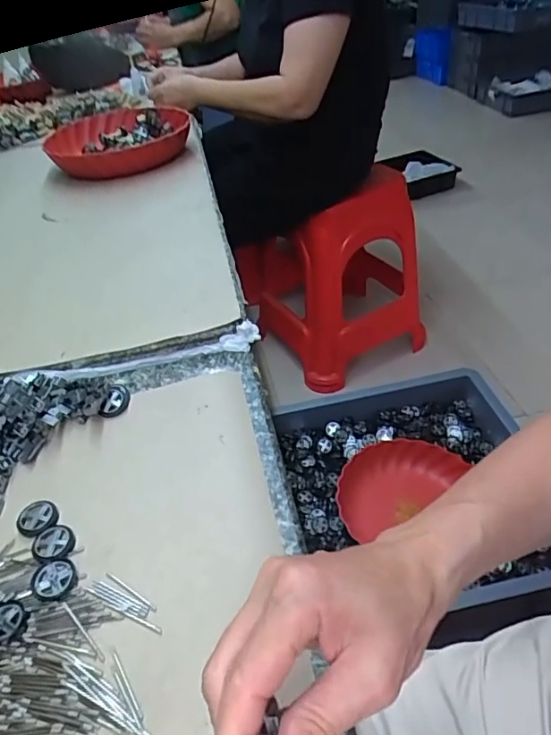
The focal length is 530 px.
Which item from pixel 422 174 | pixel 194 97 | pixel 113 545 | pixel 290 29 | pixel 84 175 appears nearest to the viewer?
pixel 113 545

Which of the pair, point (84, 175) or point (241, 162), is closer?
point (84, 175)

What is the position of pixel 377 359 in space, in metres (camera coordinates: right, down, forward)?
(0.283, -0.024, 1.466)

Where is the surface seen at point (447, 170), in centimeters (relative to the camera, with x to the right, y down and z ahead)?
(69.9, -80.1, 213.9)

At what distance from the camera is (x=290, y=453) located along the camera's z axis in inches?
36.64

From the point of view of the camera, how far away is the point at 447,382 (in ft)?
3.16

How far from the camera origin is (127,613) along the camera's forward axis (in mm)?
322

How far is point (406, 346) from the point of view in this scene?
1.50 meters

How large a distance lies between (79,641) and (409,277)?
1.32m

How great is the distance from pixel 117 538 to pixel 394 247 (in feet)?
3.83

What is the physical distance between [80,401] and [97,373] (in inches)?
2.01

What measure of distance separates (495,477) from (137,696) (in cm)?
23.4

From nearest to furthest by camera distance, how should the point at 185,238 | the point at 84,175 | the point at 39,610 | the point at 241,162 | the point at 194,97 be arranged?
1. the point at 39,610
2. the point at 185,238
3. the point at 84,175
4. the point at 194,97
5. the point at 241,162

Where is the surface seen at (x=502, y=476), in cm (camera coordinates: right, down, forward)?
(13.2, 6.3, 30.6)

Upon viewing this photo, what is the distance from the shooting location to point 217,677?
206mm

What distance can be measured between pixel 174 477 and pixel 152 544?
0.06 meters

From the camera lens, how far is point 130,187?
76.1 cm

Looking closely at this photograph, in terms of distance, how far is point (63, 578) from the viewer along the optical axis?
33.8 cm

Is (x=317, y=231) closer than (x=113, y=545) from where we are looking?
No

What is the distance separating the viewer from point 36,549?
0.36 m

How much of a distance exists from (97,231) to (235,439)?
1.406 ft

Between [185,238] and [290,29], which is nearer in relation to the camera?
[185,238]

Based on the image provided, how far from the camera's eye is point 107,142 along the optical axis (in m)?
0.90
